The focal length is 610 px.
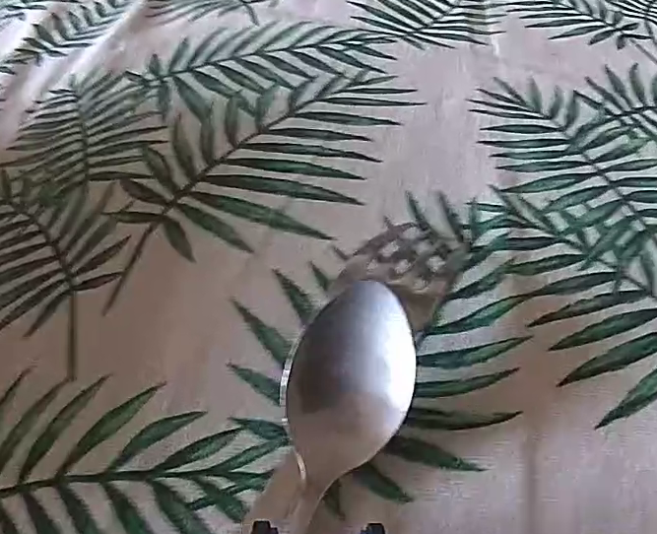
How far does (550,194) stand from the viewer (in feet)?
0.646

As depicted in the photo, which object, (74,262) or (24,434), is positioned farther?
(74,262)

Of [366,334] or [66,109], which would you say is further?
[66,109]

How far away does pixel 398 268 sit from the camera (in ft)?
0.583

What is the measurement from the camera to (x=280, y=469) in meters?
0.134

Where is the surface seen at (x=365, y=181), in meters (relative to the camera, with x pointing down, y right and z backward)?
(-0.029, 0.013, -0.204)

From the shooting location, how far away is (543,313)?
0.538 feet

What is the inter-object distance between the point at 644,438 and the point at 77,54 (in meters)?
0.317

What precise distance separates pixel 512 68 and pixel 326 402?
18.9cm

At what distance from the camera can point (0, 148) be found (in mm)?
246

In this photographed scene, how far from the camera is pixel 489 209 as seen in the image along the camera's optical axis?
0.192m

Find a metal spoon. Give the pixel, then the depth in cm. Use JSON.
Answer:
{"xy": [348, 381], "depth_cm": 13.4}

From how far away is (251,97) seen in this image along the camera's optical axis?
244 millimetres

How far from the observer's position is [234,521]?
0.130m

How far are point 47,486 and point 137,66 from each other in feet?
0.694

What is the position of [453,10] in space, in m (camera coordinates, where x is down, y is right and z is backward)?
(-0.136, 0.064, -0.293)

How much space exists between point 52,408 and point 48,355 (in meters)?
0.019

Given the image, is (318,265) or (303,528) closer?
(303,528)
